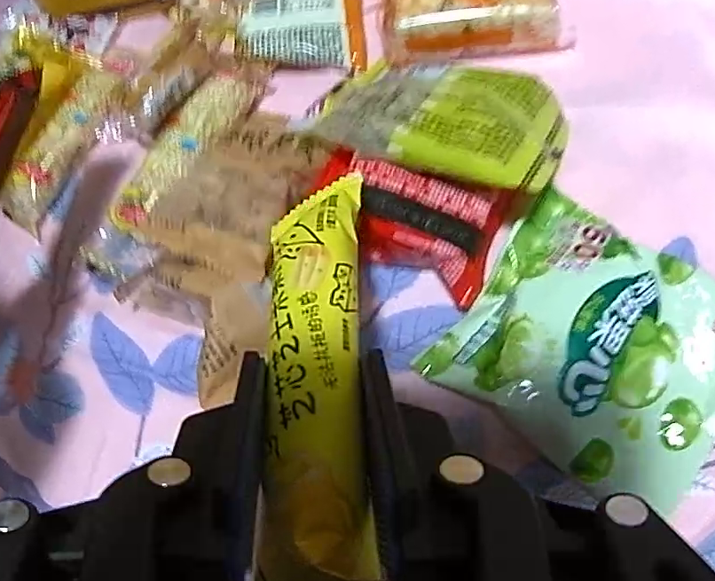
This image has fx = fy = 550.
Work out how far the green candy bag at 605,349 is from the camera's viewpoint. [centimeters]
~16.5 cm
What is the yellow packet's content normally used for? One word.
Eating
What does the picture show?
A black gripper holds a long yellow snack packet above a pink floral cloth scattered with other packaged snacks.
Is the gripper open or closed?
Closed around a packet
